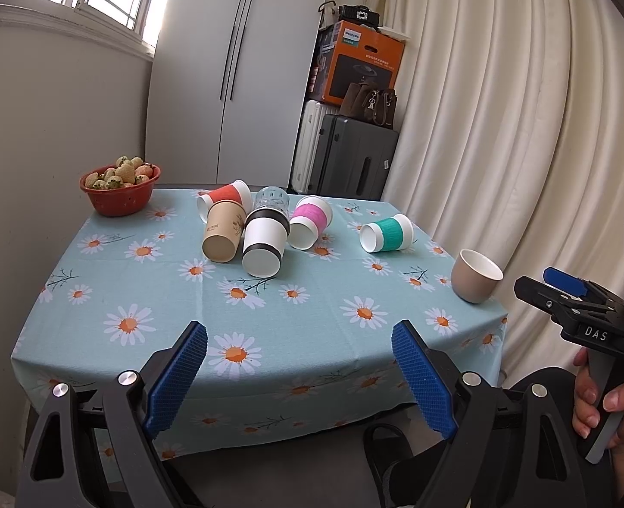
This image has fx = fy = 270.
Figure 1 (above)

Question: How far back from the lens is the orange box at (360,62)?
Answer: ~121.8 centimetres

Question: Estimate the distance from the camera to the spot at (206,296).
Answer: ~31.9 centimetres

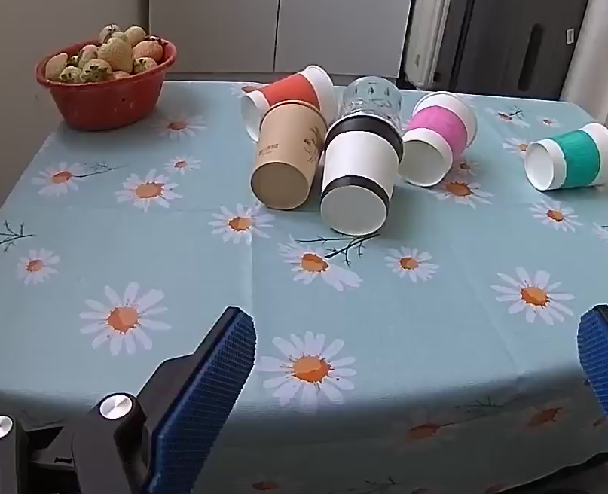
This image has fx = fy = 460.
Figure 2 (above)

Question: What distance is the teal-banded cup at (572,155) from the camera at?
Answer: ~41.4 centimetres

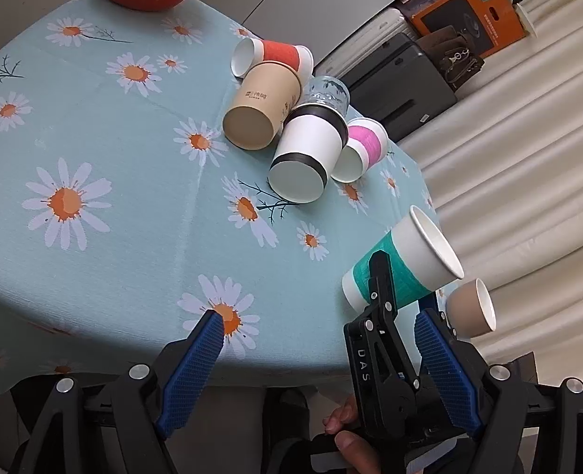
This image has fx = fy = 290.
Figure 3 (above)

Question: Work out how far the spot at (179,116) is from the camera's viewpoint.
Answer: ~23.7 centimetres

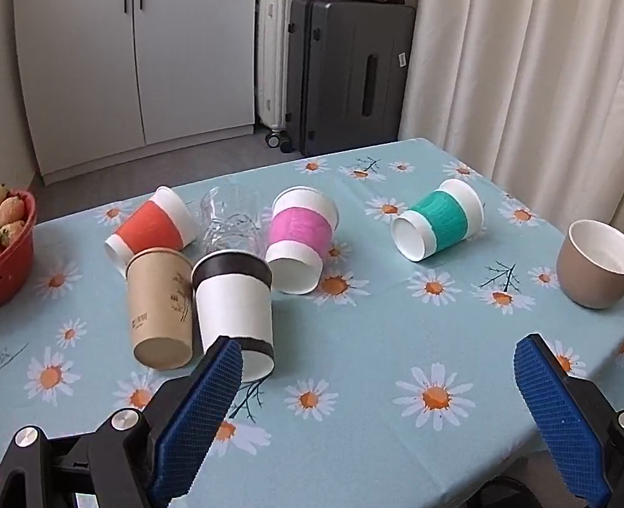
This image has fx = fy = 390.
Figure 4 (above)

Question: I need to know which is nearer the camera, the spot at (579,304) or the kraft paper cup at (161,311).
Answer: The kraft paper cup at (161,311)

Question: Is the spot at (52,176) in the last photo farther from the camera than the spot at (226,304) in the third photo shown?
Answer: Yes

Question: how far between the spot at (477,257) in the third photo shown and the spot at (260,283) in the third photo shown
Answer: ~96.1 centimetres

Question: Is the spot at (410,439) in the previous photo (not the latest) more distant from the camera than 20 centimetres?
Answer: No

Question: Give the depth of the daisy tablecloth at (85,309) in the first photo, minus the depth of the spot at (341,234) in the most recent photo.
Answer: -22.9 centimetres

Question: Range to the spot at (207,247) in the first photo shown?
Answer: ~36.4 centimetres

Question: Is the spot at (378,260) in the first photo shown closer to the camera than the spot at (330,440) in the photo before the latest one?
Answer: No

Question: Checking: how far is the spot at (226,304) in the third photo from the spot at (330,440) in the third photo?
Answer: ~15.8 centimetres

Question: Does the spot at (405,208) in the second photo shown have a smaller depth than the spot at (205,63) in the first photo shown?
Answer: Yes

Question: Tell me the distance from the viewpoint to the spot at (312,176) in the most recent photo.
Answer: ~57.0 centimetres

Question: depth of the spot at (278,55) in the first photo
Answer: ~130.3 centimetres

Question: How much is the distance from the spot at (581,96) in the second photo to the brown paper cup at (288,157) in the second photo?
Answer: ~124.7 centimetres

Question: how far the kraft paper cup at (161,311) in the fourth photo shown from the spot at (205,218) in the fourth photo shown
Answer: ~12.5 centimetres

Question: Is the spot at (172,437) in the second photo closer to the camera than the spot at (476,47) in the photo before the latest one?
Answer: Yes

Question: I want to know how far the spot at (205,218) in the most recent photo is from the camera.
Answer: ~39.3 centimetres

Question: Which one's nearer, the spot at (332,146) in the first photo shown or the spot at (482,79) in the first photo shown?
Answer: The spot at (482,79) in the first photo shown

